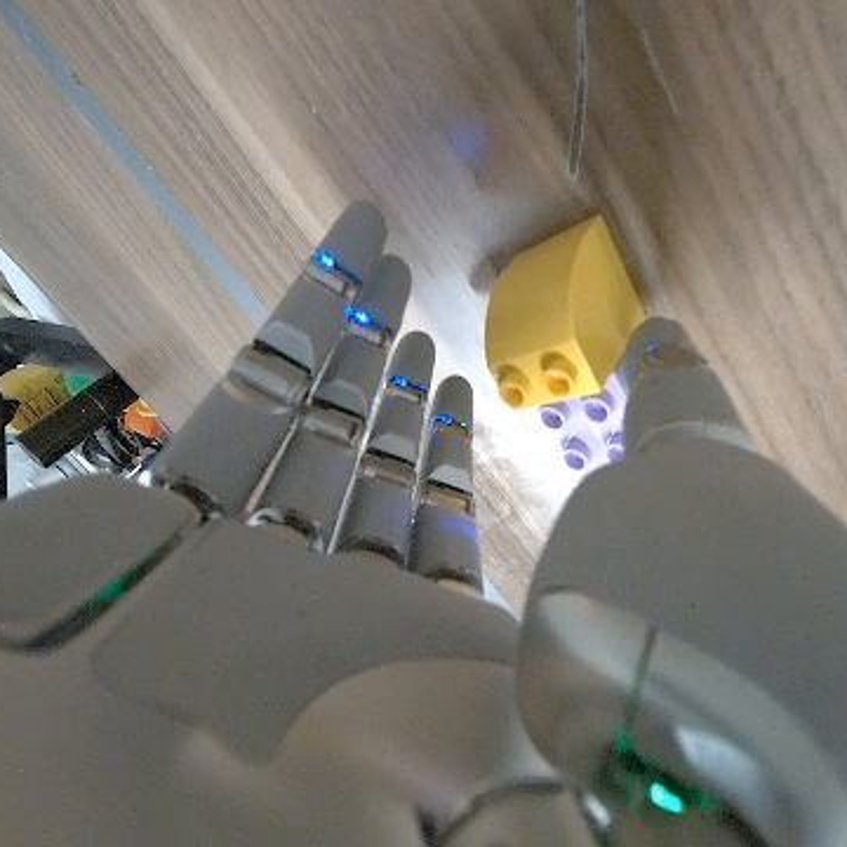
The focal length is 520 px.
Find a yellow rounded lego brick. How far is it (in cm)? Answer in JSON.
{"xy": [572, 307], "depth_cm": 12.7}
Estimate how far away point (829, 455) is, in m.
0.155
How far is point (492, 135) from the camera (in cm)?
15.0
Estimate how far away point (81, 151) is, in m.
0.268
